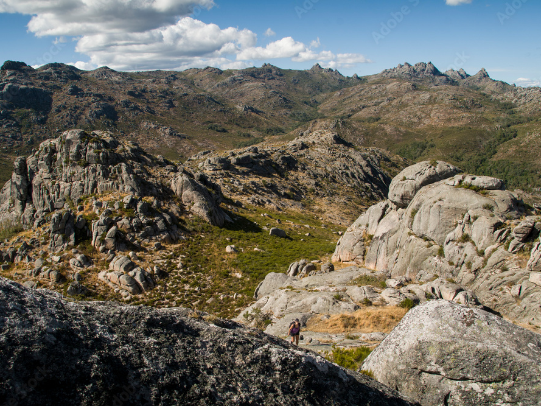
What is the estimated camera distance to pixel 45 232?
3455 centimetres

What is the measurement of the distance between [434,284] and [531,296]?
5737 millimetres

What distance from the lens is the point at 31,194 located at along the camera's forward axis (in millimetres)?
40784

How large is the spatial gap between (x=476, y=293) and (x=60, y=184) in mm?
51077

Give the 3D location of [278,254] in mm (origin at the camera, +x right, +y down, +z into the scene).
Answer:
(1175, 7905, 42697)

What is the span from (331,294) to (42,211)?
132 ft

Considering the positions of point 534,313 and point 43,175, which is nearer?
point 534,313

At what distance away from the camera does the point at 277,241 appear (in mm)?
48543

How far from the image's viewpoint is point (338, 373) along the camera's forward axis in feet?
22.0

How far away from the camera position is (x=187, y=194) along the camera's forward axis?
4692cm

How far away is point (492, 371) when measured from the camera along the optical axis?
310 inches

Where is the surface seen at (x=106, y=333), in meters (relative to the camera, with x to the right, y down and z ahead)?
(-3.17, 2.53, 5.38)

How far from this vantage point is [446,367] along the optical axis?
27.4 ft

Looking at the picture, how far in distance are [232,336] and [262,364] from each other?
2.89ft

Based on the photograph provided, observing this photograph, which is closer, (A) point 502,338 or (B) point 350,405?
(B) point 350,405

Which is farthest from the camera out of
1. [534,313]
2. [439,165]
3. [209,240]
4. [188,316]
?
[209,240]

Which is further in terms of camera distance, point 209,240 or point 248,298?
point 209,240

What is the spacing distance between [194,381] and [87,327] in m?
2.29

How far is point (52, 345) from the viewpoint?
4.58m

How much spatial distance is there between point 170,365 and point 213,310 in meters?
23.6

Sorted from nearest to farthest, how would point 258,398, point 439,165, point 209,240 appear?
point 258,398
point 439,165
point 209,240

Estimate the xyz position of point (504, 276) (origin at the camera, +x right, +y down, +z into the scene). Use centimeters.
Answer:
(1747, 549, 2125)

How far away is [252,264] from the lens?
122 ft
